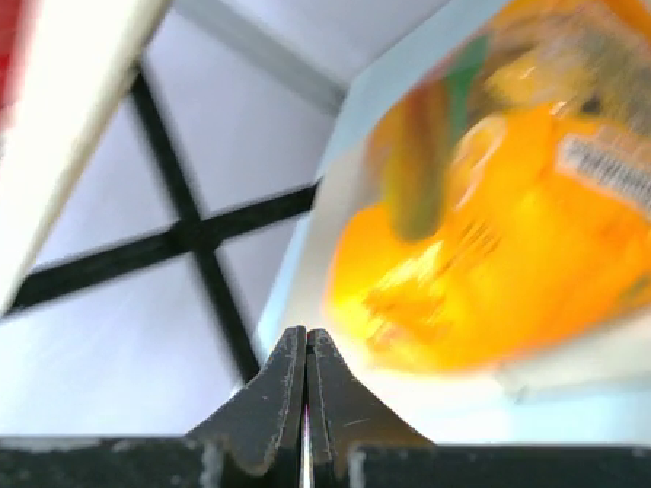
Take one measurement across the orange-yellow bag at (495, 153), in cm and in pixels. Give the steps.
Real span: about 12.7 cm
Edge pixels: (481, 31), (518, 352)
Apparent span = sqrt((518 - 481)^2 + (352 - 31)^2) = 323 px
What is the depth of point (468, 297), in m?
0.193
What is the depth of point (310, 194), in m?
0.554
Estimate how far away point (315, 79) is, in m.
0.692
